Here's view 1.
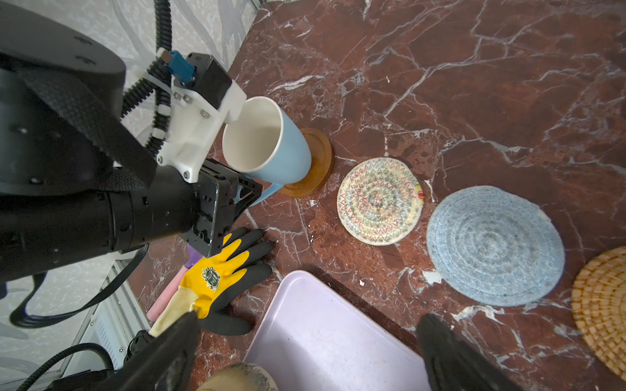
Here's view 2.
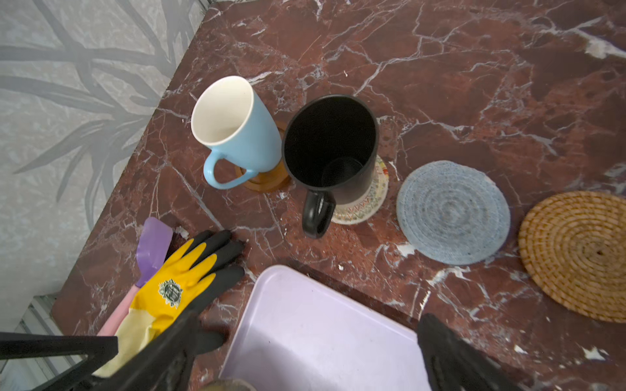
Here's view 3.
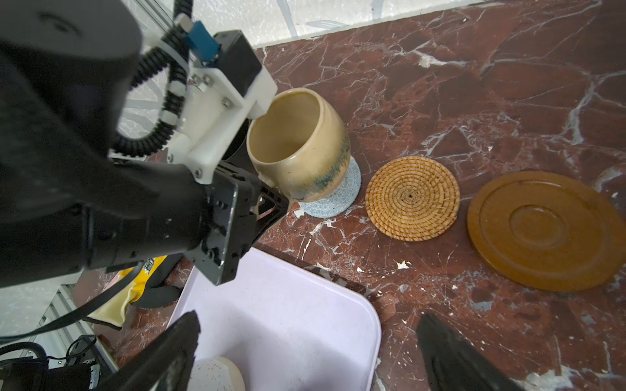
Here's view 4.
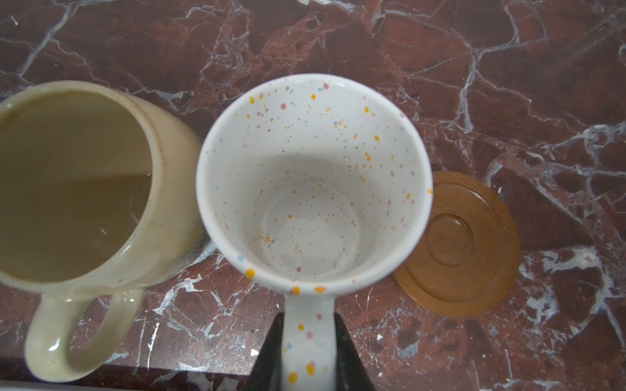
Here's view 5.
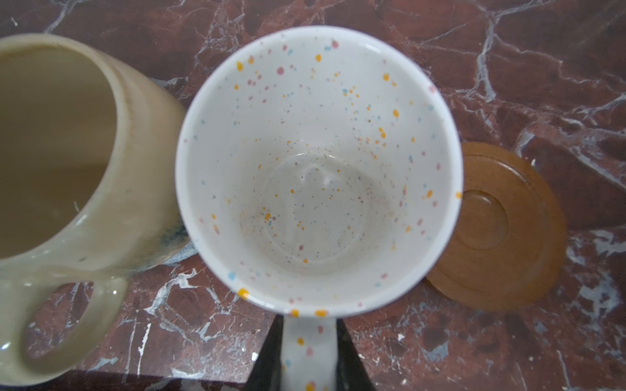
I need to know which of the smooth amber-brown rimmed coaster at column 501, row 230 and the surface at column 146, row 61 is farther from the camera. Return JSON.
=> {"value": "surface at column 146, row 61"}
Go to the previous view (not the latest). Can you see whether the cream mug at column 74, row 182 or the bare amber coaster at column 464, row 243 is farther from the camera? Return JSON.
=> {"value": "bare amber coaster"}
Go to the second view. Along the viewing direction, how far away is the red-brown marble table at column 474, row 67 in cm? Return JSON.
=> {"value_cm": 28.1}
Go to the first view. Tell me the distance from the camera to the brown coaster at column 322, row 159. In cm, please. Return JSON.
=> {"value_cm": 33.2}
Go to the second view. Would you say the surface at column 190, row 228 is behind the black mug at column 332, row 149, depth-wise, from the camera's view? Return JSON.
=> {"value": true}
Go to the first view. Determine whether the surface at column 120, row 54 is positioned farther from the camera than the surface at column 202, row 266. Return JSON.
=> {"value": true}
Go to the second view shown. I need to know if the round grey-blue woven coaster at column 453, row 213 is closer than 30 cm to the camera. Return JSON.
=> {"value": true}
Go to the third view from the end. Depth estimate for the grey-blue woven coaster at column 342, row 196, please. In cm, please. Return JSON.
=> {"value_cm": 31.4}
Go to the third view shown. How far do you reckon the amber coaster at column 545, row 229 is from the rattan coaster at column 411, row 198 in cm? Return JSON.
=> {"value_cm": 11.8}
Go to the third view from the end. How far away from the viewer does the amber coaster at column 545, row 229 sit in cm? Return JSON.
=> {"value_cm": 20.8}
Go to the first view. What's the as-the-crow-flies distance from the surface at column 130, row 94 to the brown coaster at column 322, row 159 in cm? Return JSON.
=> {"value_cm": 23.4}
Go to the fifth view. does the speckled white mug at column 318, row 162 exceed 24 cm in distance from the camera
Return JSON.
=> {"value": false}
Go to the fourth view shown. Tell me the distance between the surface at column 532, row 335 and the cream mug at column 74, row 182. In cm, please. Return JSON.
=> {"value_cm": 34.5}
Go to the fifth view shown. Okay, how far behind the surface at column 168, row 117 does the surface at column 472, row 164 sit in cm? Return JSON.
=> {"value_cm": 6.3}
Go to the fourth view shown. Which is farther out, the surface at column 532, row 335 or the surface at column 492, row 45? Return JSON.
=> {"value": "surface at column 492, row 45"}
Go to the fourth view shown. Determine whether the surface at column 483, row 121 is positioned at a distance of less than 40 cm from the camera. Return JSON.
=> {"value": true}
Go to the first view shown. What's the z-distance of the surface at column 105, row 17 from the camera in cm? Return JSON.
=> {"value_cm": 40.4}
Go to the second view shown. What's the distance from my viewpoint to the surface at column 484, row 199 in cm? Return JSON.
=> {"value_cm": 23.4}
